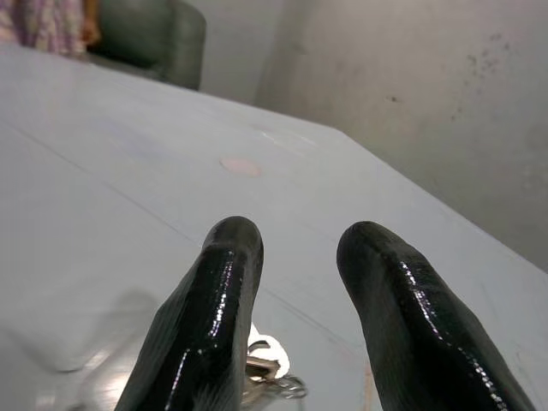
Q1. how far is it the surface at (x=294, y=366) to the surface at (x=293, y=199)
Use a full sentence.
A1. From the surface at (x=294, y=366) to the surface at (x=293, y=199) it is 21 cm.

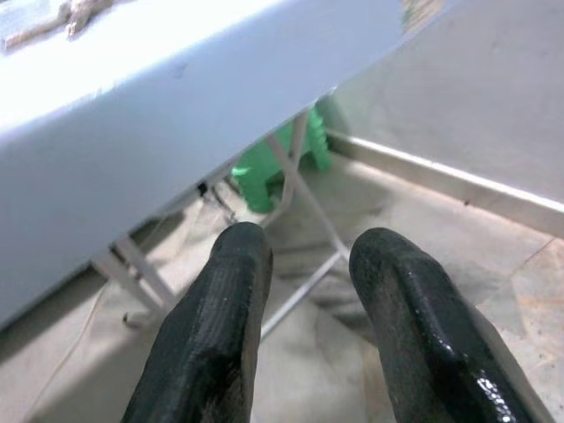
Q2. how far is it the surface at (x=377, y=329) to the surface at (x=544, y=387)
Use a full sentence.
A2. From the surface at (x=377, y=329) to the surface at (x=544, y=387) it is 79 cm.

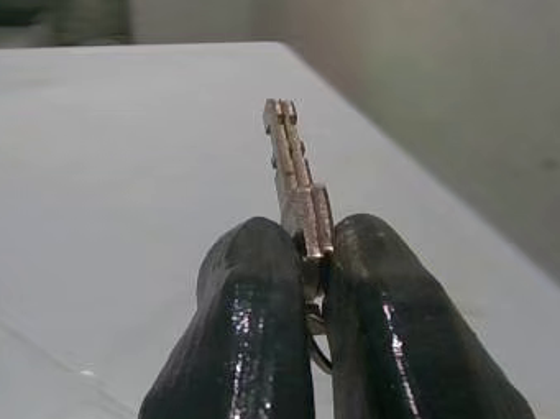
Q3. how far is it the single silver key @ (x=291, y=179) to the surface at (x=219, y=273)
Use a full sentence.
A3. From the single silver key @ (x=291, y=179) to the surface at (x=219, y=273) it is 3 cm.

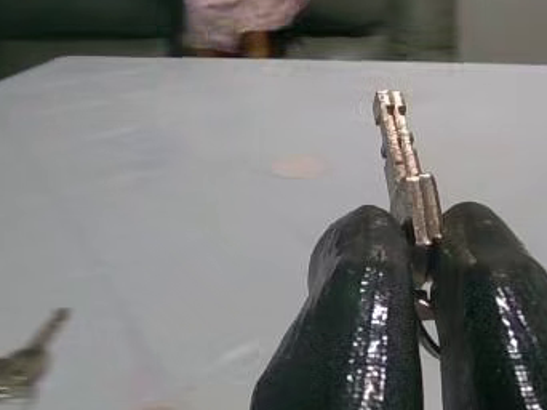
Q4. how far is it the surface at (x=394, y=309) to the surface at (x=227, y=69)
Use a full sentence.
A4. From the surface at (x=394, y=309) to the surface at (x=227, y=69) it is 83 cm.

